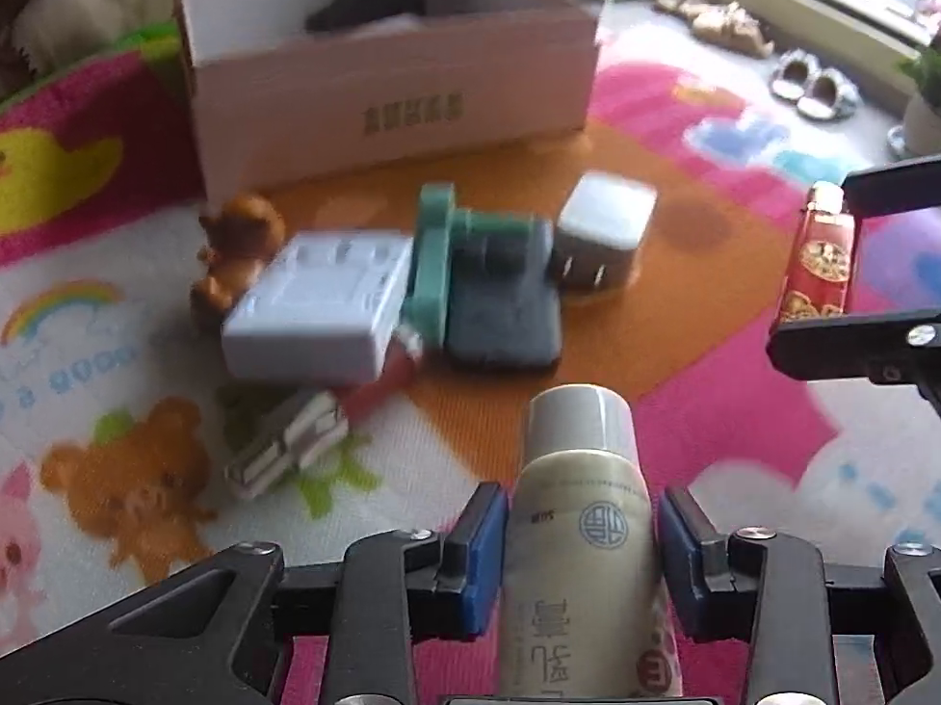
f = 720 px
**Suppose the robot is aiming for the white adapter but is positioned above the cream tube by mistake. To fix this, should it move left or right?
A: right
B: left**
B: left

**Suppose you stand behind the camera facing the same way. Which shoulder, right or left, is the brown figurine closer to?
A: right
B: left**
B: left

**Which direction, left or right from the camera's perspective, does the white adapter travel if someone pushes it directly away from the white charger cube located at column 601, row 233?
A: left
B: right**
A: left

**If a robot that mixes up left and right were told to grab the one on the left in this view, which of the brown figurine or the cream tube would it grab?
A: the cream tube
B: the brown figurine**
A: the cream tube

